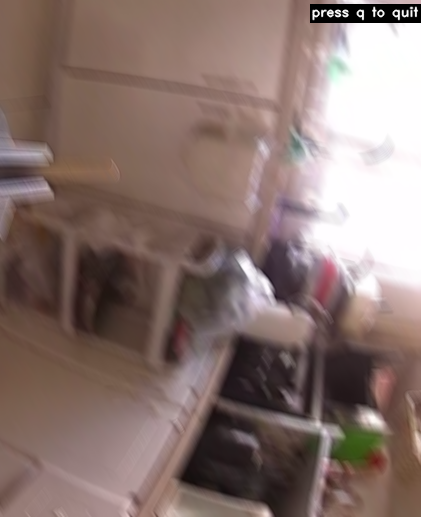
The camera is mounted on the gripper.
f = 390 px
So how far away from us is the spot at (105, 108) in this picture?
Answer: 1.071 metres
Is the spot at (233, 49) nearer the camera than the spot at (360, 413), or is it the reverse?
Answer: The spot at (233, 49)
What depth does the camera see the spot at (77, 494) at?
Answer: 0.687 metres
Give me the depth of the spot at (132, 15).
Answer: 0.940 metres
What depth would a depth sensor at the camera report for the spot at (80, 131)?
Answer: 1.120 metres
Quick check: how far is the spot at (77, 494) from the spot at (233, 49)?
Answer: 1.124 metres
